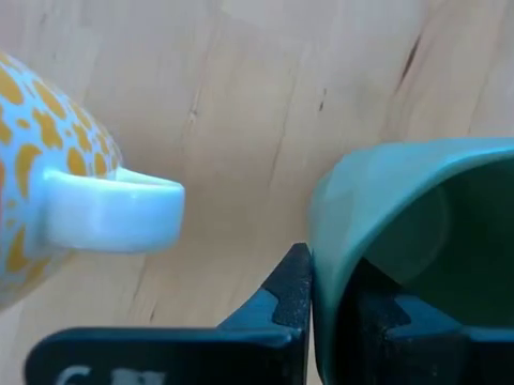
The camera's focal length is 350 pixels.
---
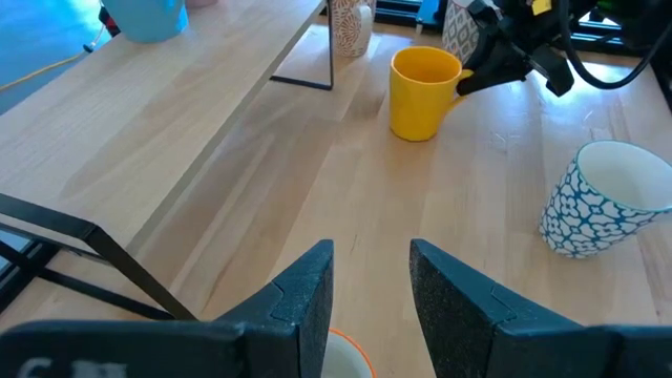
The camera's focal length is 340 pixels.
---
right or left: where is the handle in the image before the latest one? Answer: Left
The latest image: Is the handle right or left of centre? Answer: Right
